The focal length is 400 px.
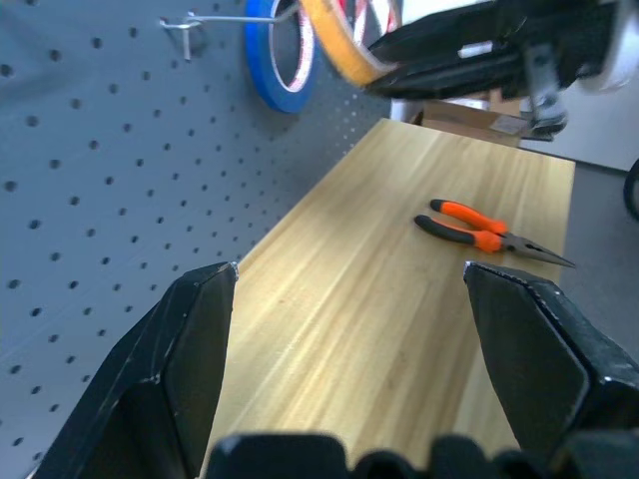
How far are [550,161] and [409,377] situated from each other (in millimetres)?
433

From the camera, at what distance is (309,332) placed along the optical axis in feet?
1.128

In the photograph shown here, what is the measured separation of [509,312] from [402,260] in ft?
1.085

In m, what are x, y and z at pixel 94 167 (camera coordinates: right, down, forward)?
(-0.131, -0.044, 0.227)

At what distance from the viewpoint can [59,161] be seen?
0.208 metres

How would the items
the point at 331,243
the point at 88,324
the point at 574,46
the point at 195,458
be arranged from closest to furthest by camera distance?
the point at 195,458, the point at 574,46, the point at 88,324, the point at 331,243

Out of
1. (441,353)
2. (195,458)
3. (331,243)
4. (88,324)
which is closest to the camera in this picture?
(195,458)

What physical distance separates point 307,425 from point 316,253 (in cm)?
17.8

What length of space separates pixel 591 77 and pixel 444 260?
242 millimetres

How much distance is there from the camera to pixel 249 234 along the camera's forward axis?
0.401 meters

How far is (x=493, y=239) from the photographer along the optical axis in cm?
41.9

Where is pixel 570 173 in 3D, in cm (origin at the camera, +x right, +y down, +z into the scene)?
(35.2, -9.7, 54.6)

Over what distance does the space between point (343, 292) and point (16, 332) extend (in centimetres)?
25.1

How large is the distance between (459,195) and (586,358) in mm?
465

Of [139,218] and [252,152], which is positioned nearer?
[139,218]

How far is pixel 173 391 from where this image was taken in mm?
64

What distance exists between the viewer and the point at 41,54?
0.184 meters

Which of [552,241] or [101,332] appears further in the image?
[552,241]

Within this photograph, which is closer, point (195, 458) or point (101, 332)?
point (195, 458)

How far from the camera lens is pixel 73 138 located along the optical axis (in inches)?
8.28

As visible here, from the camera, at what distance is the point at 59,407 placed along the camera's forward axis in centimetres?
26.2

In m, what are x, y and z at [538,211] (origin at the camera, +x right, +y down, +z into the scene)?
(0.268, -0.038, 0.478)

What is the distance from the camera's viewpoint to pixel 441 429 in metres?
0.285
